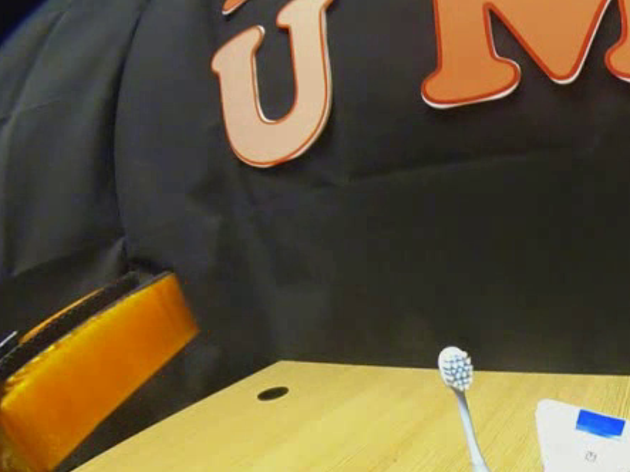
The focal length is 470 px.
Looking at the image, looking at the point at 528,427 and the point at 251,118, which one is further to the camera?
the point at 251,118

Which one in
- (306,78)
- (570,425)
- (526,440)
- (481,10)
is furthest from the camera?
(306,78)

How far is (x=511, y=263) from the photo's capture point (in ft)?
1.726

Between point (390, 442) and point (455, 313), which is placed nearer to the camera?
point (390, 442)

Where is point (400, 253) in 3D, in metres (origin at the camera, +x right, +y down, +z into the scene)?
(0.121, 0.030, 0.636)

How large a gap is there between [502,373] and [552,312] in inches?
5.09

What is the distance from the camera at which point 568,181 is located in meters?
0.455

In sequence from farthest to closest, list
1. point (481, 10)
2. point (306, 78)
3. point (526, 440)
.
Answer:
point (306, 78) → point (481, 10) → point (526, 440)

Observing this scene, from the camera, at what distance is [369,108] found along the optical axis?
62.9 centimetres

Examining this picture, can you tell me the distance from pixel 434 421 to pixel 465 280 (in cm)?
21.9

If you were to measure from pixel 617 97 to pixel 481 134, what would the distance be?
0.170 metres

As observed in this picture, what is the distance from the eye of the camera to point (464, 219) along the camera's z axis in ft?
1.839

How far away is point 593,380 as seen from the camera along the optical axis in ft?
1.499

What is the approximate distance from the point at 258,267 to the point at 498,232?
0.491m

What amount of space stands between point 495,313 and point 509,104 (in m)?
0.307

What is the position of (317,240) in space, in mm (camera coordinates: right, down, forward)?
(5, 9, 753)

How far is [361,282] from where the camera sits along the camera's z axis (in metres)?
0.705

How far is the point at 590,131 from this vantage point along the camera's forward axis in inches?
16.73

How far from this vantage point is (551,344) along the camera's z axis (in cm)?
50.7

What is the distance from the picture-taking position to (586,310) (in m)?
0.465

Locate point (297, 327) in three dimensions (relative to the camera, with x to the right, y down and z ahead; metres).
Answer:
(-0.035, 0.187, 0.854)

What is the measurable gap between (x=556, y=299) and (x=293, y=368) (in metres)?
0.485
